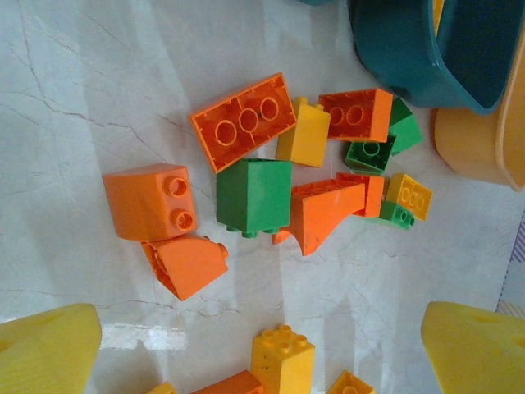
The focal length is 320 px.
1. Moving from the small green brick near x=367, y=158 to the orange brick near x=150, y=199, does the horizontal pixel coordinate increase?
no
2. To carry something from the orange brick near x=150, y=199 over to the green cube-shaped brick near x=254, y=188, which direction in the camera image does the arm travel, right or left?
right
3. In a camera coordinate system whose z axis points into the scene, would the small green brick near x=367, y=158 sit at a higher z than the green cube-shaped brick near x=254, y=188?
yes
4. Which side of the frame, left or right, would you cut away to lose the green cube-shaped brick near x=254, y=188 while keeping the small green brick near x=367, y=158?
left
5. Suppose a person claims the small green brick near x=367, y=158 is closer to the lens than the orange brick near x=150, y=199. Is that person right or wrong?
wrong
